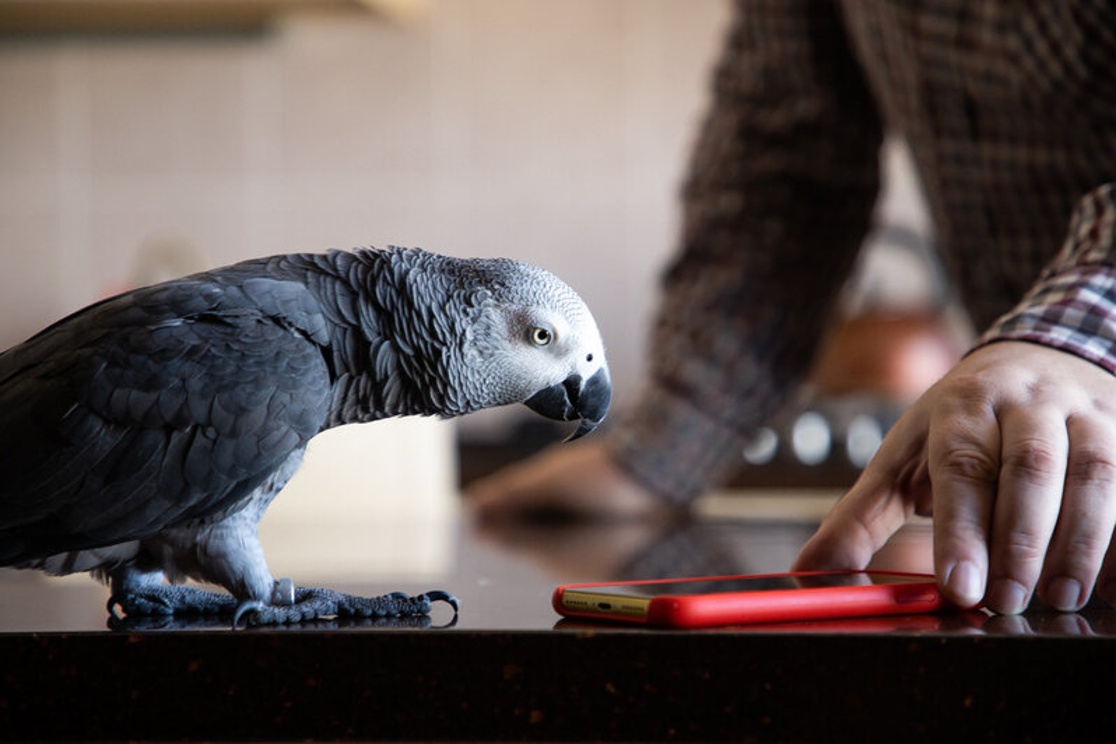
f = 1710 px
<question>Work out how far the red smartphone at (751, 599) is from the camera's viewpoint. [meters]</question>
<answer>Estimated at 0.570 meters.</answer>
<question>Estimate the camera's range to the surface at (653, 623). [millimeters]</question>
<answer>It's about 563 millimeters away.</answer>
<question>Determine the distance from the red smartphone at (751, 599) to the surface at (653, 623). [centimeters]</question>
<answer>Around 3.5 centimeters, point to point.</answer>
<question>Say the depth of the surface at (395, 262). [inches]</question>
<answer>24.8 inches, roughly.</answer>
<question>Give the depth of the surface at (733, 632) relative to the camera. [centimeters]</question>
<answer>It's 55.2 centimeters away.</answer>
